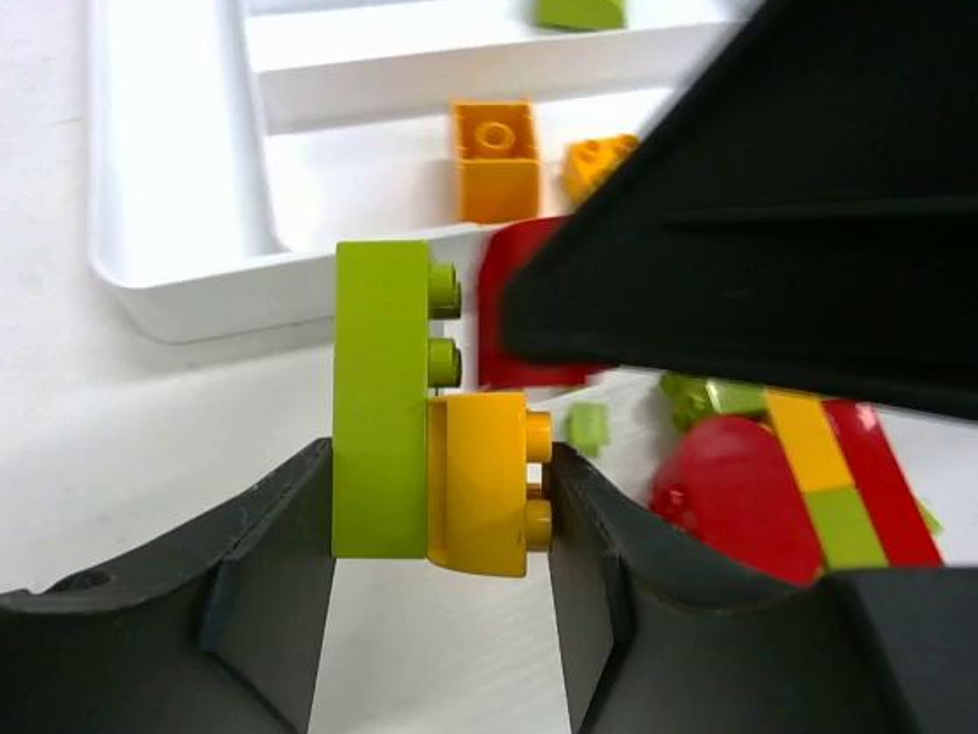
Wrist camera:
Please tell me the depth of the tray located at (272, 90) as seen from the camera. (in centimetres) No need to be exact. 29 cm
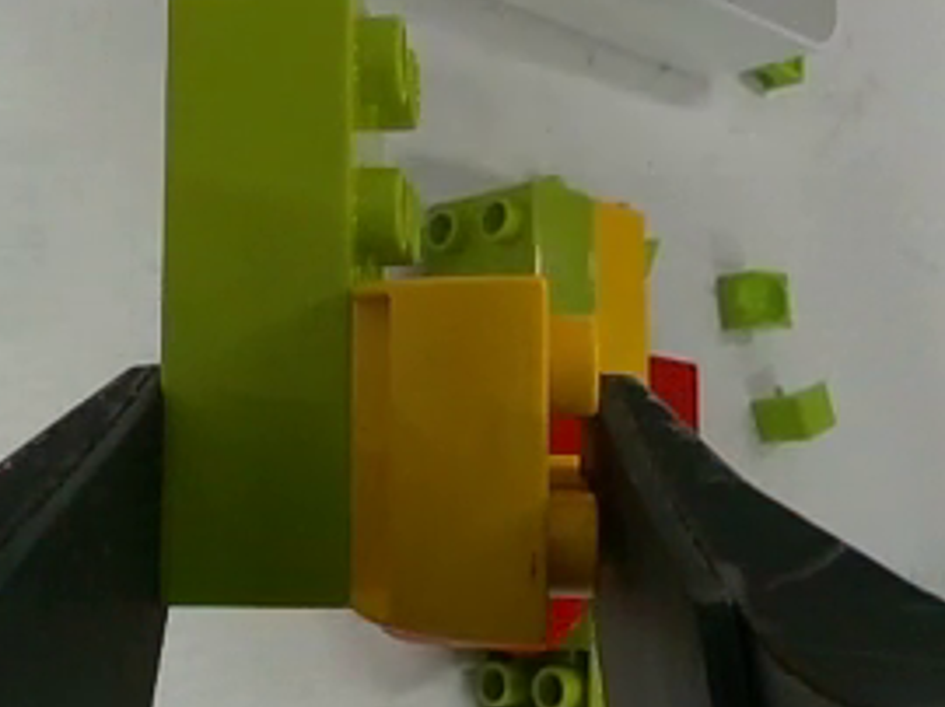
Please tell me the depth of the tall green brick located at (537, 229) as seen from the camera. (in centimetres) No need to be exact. 29 cm
